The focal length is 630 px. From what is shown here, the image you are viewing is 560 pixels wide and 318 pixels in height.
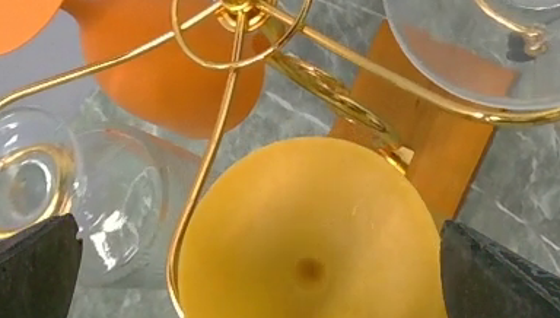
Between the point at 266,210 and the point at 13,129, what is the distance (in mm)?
104

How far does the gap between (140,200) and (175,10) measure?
75 mm

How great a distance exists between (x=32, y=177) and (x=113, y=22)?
0.106 m

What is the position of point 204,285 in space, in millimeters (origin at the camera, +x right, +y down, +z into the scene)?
(-22, 36, 181)

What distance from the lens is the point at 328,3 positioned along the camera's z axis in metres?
0.574

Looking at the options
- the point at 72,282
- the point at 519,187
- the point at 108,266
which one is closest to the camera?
the point at 72,282

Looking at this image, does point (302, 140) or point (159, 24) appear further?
point (159, 24)

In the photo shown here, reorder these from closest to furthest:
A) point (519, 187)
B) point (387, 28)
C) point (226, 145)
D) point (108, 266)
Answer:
point (108, 266) < point (519, 187) < point (387, 28) < point (226, 145)

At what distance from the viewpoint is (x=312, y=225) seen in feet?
0.580

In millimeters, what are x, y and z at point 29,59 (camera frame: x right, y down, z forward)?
(-234, -94, 588)

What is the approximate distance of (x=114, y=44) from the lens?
30.1cm

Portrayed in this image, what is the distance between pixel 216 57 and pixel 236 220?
3.25 inches

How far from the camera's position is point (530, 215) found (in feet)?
1.557

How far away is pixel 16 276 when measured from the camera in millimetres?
115

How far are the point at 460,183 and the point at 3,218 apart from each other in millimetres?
351

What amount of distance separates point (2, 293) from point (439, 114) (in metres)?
0.429

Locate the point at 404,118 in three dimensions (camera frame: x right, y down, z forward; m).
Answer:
(0.100, -0.032, 0.506)

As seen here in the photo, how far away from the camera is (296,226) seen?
17.8cm

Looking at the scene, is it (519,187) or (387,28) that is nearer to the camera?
(519,187)

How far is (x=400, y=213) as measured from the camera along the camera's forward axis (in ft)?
0.548

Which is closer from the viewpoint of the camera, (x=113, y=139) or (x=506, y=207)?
(x=113, y=139)

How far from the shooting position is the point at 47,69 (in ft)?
1.998

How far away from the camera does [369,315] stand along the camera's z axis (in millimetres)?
166
